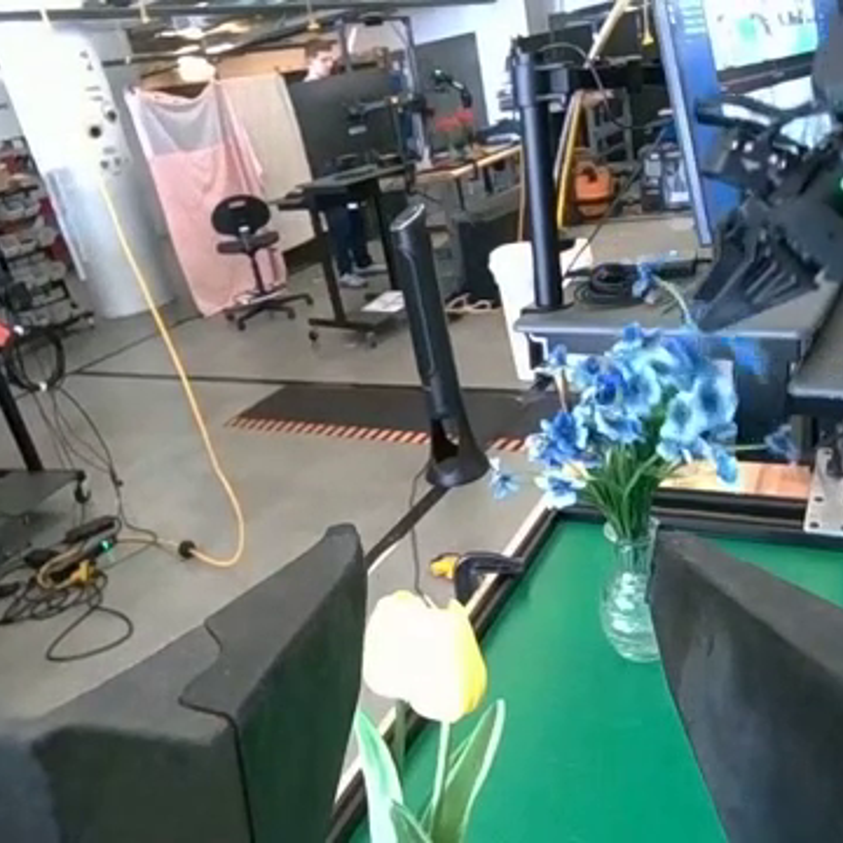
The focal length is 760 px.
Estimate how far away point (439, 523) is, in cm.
271.8
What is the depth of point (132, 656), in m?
2.343
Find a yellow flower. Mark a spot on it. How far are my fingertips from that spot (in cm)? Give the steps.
Where the fingertips would meet: at (512, 561), depth ≈ 11.0 cm
Yellow flower: at (422, 654), depth ≈ 31.7 cm
Forward = object depth − fingertip depth = 31.7 − 11.0 = 20.7 cm
Right of the fingertips ≈ -1.8 cm
Down from the fingertips ≈ 7.5 cm
Total distance = √(forward² + right² + down²) = √(20.7² + (-1.8)² + 7.5²) = 22.1 cm
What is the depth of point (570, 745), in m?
0.642
